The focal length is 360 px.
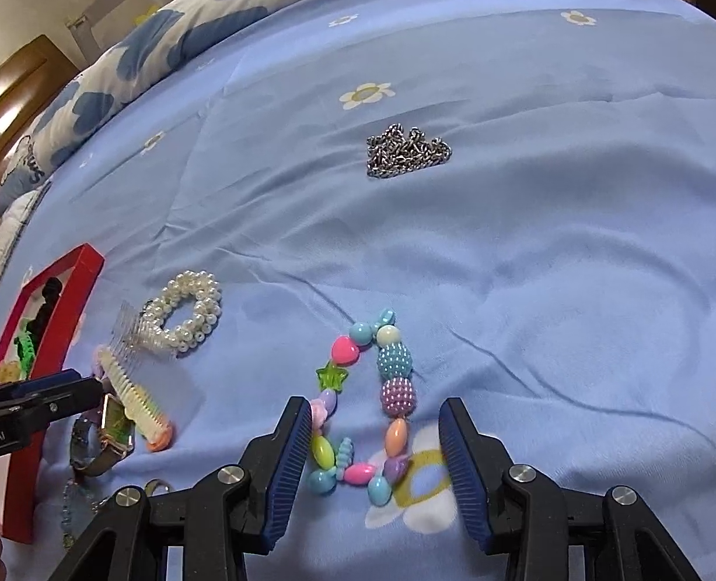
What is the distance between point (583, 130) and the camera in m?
0.177

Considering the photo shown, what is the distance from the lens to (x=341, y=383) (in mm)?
140

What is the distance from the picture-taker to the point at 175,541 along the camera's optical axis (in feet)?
0.199

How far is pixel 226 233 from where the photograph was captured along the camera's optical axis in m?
0.232

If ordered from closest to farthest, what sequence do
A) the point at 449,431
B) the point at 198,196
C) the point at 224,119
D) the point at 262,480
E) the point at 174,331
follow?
the point at 262,480 < the point at 449,431 < the point at 174,331 < the point at 198,196 < the point at 224,119

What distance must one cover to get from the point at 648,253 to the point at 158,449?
0.821ft

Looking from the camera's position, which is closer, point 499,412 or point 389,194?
point 499,412

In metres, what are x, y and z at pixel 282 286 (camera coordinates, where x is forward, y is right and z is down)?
(0.184, -0.039, -0.002)

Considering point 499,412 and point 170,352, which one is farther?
point 170,352

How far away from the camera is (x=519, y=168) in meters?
0.168

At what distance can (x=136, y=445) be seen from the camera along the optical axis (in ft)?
0.513

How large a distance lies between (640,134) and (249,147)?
0.302m

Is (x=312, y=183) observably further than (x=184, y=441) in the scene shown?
Yes

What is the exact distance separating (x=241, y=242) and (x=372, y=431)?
14.8 cm

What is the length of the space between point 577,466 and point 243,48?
751 mm

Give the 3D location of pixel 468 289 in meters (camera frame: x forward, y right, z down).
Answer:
(0.147, 0.047, -0.001)

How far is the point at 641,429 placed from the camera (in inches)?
2.93

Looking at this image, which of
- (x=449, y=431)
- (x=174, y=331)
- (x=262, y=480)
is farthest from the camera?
(x=174, y=331)

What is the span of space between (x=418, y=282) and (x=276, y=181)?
14.5 centimetres

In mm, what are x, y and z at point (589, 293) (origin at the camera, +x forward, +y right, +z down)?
(125, 94, 0)

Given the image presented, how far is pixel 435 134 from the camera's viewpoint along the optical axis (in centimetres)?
21.9

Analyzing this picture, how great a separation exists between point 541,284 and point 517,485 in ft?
0.302

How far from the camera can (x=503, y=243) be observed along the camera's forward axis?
153 millimetres
